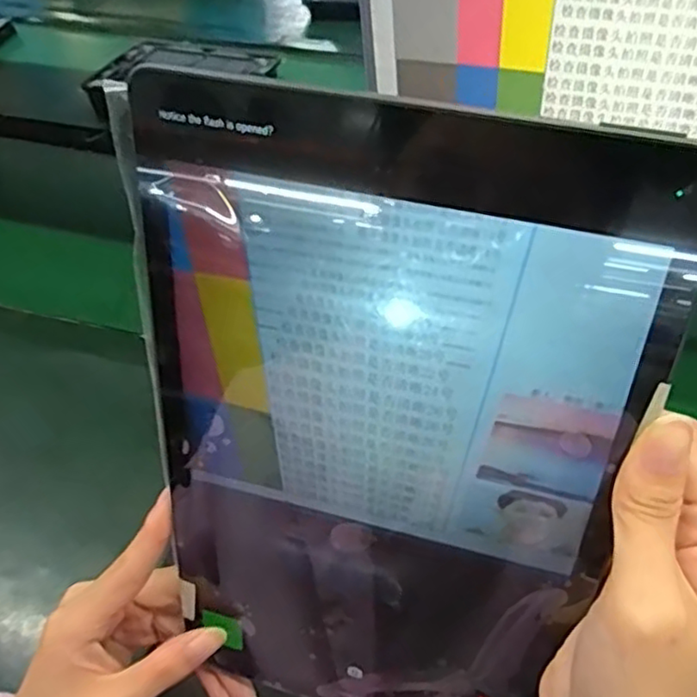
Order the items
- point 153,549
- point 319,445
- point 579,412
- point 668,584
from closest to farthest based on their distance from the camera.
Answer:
point 668,584
point 579,412
point 319,445
point 153,549

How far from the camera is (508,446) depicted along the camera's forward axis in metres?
0.198

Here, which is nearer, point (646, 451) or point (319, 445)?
point (646, 451)

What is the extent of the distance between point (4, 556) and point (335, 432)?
1.456 feet

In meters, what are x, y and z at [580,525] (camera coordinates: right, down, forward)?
(0.077, 0.059, 0.199)

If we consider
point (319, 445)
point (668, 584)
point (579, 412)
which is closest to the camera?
point (668, 584)

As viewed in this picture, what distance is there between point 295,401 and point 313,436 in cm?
1.4

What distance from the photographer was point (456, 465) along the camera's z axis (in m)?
0.207

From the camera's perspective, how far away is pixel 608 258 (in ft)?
0.544

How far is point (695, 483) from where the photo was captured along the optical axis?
178mm

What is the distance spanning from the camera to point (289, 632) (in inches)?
17.63

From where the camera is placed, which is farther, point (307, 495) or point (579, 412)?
point (307, 495)

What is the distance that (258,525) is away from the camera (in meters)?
0.493

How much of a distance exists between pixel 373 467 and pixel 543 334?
0.250 feet

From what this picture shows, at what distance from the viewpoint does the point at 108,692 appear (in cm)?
27.1

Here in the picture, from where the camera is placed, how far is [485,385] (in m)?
0.192

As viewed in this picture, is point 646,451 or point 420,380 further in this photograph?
point 420,380

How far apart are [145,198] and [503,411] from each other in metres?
0.129

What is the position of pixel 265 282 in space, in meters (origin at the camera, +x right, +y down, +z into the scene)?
(-0.025, -0.019, 0.207)

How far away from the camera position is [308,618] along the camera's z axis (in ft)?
1.478

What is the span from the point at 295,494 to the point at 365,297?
3.32 inches

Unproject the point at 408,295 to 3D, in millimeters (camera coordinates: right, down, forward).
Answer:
(19, -15, 190)

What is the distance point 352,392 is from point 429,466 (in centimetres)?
3.6
